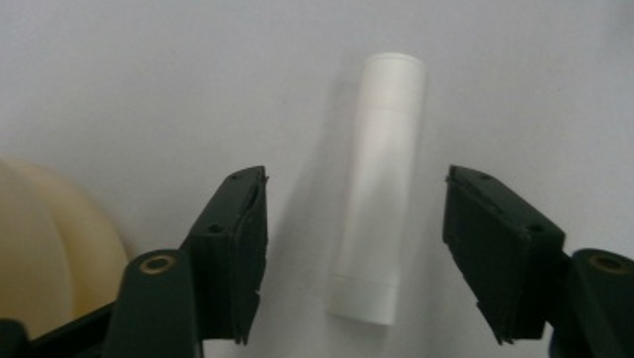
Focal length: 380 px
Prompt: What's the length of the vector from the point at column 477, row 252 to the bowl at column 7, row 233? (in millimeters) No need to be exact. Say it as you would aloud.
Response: One hundred two millimetres

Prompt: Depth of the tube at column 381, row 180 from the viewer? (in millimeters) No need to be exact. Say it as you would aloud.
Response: One hundred forty-four millimetres

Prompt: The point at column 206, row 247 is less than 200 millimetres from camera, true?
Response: Yes

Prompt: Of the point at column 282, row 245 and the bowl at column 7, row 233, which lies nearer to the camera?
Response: The bowl at column 7, row 233

